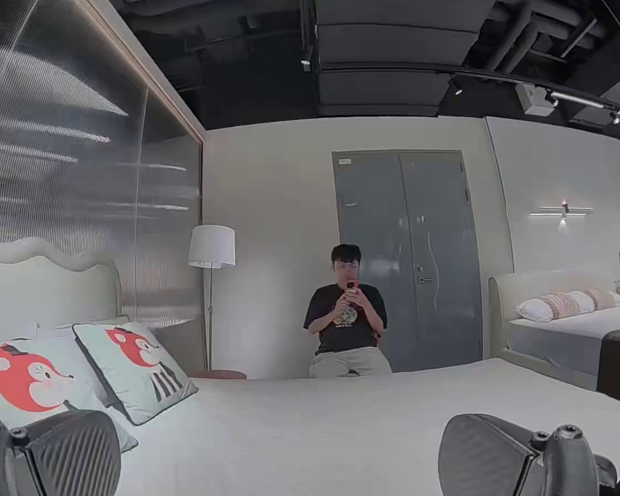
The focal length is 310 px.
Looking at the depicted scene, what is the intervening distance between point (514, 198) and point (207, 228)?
126.92 inches

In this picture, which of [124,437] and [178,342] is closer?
[124,437]

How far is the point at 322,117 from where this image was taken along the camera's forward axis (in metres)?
3.31

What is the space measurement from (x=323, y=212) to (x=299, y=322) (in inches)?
43.36

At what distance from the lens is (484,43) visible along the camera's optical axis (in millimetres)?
2989

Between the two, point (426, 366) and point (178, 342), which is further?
point (426, 366)

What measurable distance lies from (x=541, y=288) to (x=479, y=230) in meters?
0.92

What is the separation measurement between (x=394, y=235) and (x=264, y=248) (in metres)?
1.29

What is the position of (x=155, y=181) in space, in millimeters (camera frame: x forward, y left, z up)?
(2193, 1176, 530)

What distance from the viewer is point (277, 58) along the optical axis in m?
3.44

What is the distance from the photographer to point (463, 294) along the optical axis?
298.7 cm

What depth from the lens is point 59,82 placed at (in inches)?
43.16

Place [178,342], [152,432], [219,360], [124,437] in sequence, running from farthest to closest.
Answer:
[219,360]
[178,342]
[152,432]
[124,437]

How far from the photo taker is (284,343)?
2.89 m

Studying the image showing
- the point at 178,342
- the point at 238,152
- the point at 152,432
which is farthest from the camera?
the point at 238,152

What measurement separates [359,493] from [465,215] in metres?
3.15

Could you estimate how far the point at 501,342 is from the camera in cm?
270.8

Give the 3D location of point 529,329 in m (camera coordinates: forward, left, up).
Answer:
(2.283, -1.939, -0.675)

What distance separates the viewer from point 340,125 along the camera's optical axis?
328.3 cm

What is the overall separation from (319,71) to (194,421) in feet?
9.08

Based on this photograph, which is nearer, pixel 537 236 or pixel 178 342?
pixel 178 342

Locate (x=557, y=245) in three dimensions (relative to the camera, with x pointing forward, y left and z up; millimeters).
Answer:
(2989, -2909, 75)

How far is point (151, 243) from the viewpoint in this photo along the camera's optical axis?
2.07m
